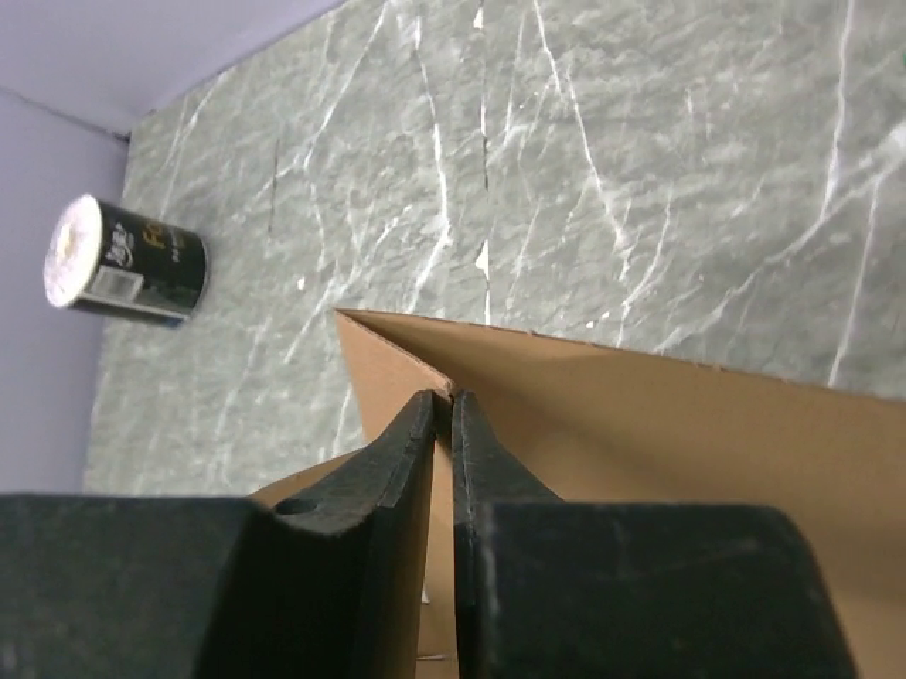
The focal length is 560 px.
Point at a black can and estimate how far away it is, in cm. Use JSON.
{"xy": [118, 262], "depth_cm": 47.4}
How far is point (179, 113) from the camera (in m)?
0.641
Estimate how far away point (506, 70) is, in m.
0.401
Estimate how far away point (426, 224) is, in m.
0.412
